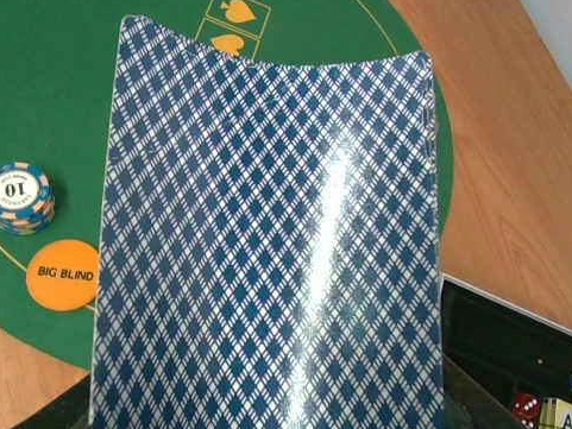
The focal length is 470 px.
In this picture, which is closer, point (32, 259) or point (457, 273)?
point (32, 259)

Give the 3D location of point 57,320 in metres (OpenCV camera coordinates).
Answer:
(-0.149, 0.069, 0.303)

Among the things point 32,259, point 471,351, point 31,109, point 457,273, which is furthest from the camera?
point 457,273

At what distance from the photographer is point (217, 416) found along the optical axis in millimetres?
71

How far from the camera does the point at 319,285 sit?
3.04 inches

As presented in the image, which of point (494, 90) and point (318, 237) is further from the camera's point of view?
point (494, 90)

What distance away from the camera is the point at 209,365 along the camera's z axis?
7.2cm

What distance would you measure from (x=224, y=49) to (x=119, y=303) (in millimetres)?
389

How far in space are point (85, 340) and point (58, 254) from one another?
0.06 metres

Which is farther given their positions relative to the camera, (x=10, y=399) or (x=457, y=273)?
(x=457, y=273)

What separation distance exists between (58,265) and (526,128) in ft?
1.57

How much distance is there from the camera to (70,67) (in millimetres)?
367

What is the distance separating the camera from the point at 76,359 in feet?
0.98

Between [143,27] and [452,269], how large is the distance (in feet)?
1.26

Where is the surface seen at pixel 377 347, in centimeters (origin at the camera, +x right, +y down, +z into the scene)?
(1.5, 2.1, 7.4)

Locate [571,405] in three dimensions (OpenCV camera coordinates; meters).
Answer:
(0.223, 0.149, 0.365)

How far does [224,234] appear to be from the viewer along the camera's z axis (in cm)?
7.8

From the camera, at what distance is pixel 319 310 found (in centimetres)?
7.6

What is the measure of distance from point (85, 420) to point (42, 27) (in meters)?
0.40

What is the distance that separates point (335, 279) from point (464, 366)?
1.097ft

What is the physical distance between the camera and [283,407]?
0.07 m

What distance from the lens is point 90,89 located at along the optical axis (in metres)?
0.37

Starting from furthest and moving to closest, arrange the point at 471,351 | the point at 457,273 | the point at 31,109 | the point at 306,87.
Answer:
the point at 457,273, the point at 471,351, the point at 31,109, the point at 306,87
